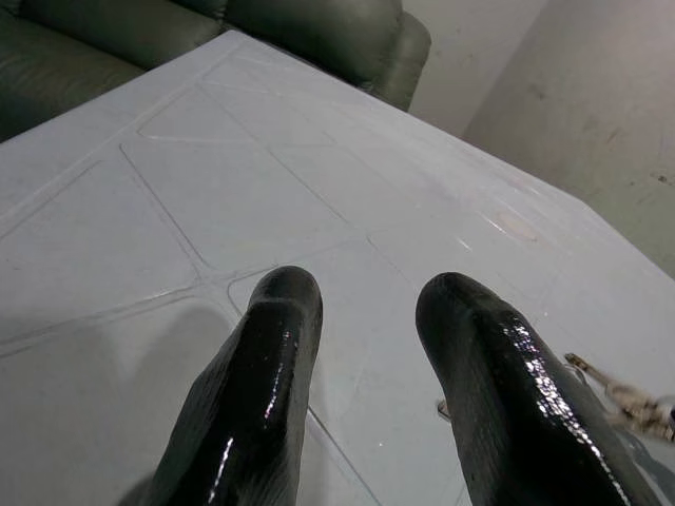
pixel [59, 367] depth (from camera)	109 millimetres
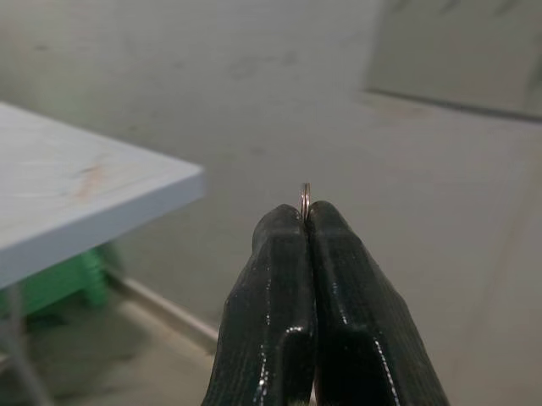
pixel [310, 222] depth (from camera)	85 millimetres
